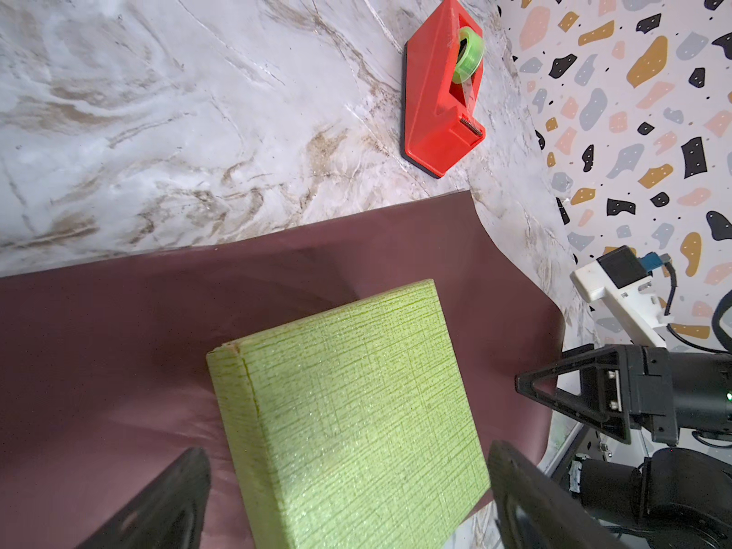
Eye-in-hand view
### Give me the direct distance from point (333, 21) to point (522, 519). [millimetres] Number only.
384

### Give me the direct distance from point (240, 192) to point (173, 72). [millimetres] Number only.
83

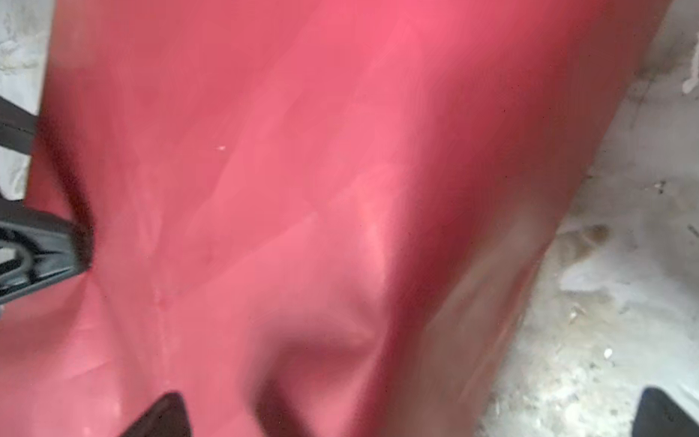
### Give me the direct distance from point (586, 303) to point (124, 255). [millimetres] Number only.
125

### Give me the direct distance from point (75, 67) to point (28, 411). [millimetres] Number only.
103

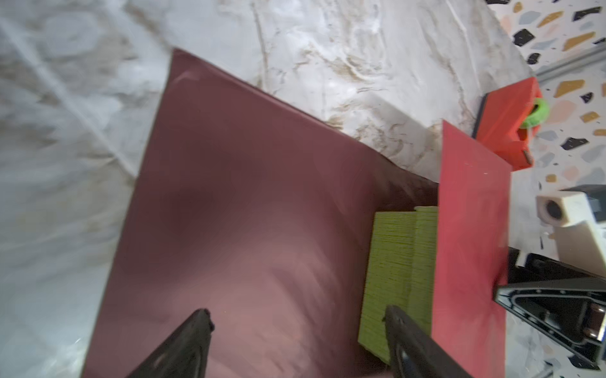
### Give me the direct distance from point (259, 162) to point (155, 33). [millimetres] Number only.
102

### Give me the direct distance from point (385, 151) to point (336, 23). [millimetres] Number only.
138

